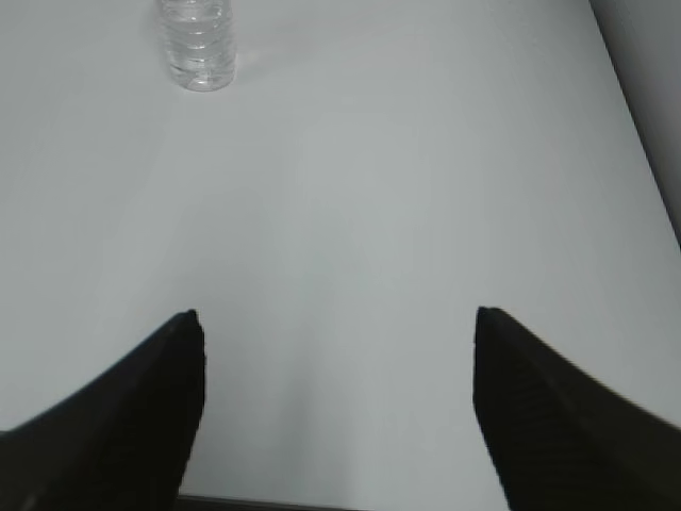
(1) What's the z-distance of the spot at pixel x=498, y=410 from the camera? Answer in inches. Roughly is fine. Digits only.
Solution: 4
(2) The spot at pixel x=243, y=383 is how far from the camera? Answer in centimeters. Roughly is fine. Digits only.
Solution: 34
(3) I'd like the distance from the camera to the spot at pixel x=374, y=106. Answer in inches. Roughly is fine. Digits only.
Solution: 20
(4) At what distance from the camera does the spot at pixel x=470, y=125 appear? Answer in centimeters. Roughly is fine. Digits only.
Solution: 50
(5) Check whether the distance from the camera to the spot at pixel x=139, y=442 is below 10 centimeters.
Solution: yes
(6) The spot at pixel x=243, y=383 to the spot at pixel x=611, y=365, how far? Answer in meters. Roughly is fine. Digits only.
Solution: 0.26
